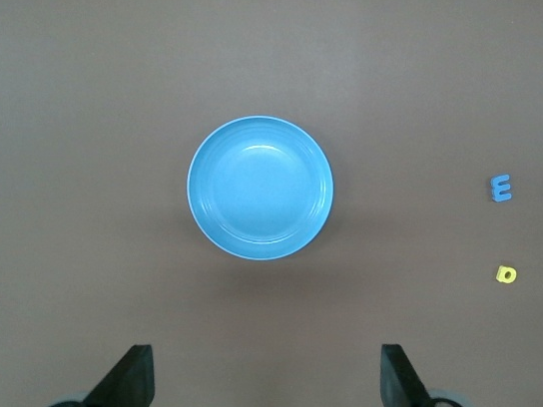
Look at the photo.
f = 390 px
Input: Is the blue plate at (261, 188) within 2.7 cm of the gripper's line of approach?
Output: No
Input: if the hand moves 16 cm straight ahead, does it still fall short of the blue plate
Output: Yes
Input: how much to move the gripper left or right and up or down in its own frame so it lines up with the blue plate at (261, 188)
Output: Left 3.4 cm, then up 5.5 cm
